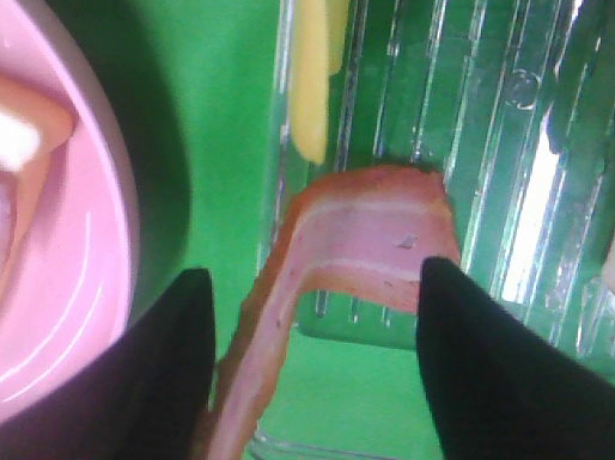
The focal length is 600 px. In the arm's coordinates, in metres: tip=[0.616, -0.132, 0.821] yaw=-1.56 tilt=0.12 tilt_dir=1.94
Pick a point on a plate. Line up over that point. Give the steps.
Plate: at (65, 305)
Spot straight below the gripper: (325, 178)
Offset right in the picture ≈ -0.087 m
Offset up in the picture ≈ -0.053 m
Picture right, in the arm's axes = (cos(yaw), sin(yaw)) = (cos(-1.56), sin(-1.56)) = (0.011, -1.000)
Picture up, in the arm's axes = (-sin(yaw), cos(yaw)) = (1.000, 0.011)
Move = offset right · picture right + offset up · picture up = -0.087 · (0.011, -1.000) + (-0.053) · (1.000, 0.011) = (-0.054, 0.086) m
New position = tip + move = (0.616, -0.132) + (-0.054, 0.086) = (0.562, -0.046) m
Distance to move = √((-0.054)² + 0.086²) = 0.102 m
Lined up already (within 0.02 m)? 0.102 ≥ 0.02, so no
